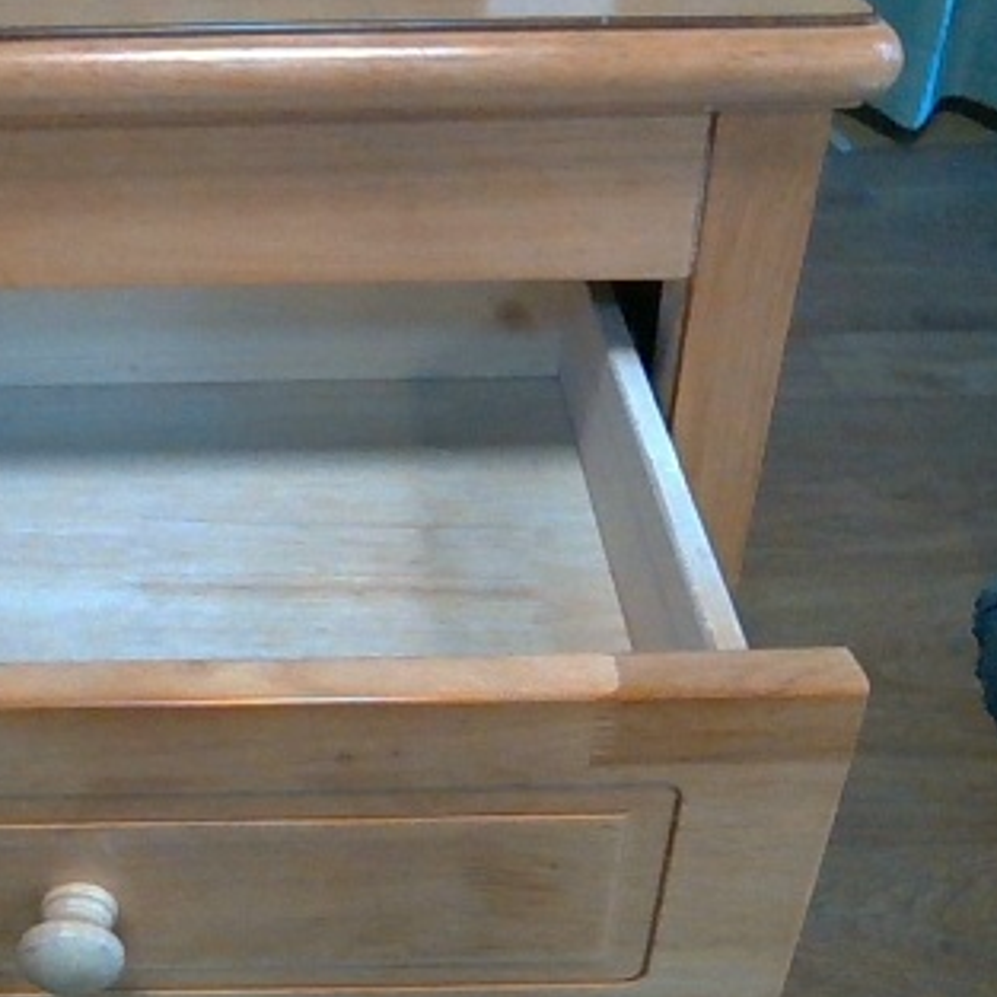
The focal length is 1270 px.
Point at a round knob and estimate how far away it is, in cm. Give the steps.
Location: (78, 941)
Edges: (23, 939), (119, 939)
Size in the image = 119 - 23 = 96 px
True size ≈ 2.2 cm
Depth = focal length · true size / size in the image = 1270 · 2.2 / 96 = 29.1 cm
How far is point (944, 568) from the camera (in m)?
0.863
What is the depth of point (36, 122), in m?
0.395
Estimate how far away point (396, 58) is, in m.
0.380
